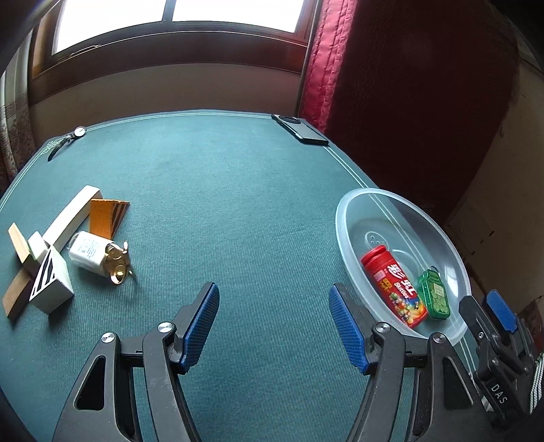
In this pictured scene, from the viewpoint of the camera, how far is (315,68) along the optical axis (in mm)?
452

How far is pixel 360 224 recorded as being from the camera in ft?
0.845

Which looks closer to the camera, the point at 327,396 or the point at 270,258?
the point at 327,396

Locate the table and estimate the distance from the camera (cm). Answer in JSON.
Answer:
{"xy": [238, 211], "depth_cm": 22.3}

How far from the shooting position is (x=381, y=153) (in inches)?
22.97

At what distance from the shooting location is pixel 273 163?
31.1 cm

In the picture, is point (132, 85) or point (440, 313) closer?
point (440, 313)

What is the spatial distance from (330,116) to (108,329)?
0.574 meters

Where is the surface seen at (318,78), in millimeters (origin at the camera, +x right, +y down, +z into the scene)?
(126, -417, 452)

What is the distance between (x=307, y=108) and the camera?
1.756ft

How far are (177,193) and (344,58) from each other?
474 millimetres

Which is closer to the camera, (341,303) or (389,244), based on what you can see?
(341,303)

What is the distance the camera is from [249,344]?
5.35 inches

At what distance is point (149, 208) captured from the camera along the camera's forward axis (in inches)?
7.79

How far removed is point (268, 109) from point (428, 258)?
646mm

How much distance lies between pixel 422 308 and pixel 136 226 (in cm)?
28.9

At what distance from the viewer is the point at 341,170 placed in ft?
1.164

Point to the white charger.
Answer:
(89, 255)

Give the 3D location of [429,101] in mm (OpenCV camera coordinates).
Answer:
(554, -454, 471)
